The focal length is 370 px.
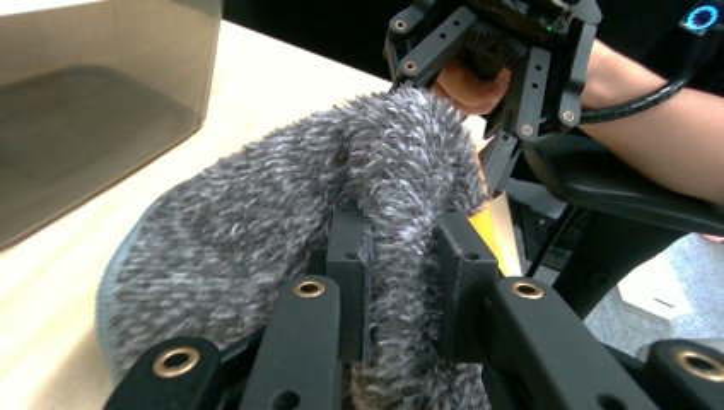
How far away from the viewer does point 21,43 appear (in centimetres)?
13.9

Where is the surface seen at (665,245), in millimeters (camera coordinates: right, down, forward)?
(340, 45, 412)

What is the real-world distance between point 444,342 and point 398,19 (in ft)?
0.470

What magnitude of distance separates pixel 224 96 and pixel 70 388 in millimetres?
254

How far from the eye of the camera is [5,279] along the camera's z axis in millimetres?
178

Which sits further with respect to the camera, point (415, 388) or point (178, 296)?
point (178, 296)

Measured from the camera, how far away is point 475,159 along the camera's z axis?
11.6cm

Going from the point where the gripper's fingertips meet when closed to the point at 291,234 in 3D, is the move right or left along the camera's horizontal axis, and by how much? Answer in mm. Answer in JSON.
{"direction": "left", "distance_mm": 31}

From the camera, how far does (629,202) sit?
1.061 ft

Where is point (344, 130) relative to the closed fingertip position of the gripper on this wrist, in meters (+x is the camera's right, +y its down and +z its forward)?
(-0.015, -0.031, 0.003)

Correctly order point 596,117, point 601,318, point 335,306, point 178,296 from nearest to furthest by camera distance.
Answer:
point 335,306
point 178,296
point 596,117
point 601,318

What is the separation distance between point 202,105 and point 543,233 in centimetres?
151.0

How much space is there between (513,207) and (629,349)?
0.639 m

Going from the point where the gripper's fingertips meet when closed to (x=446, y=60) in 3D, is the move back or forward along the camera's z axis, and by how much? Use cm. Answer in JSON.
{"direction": "forward", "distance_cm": 7.2}

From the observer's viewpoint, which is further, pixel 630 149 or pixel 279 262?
pixel 630 149

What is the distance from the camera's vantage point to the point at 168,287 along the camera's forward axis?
4.45 inches

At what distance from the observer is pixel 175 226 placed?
0.415 feet

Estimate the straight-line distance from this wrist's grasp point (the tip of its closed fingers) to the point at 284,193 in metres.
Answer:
0.036

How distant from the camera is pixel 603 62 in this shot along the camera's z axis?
277mm

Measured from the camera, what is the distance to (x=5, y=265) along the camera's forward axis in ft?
0.598

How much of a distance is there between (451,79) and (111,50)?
0.181 m

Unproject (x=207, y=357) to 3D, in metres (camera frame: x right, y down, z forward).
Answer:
(-0.025, 0.024, 0.059)

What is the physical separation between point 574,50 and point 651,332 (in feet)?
5.058

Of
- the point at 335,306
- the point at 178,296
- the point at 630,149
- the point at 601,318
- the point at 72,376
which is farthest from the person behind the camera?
the point at 601,318

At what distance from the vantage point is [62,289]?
18.2cm

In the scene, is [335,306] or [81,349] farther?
[81,349]

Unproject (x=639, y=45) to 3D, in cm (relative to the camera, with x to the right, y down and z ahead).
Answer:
(81.0, -46.8, 107.4)
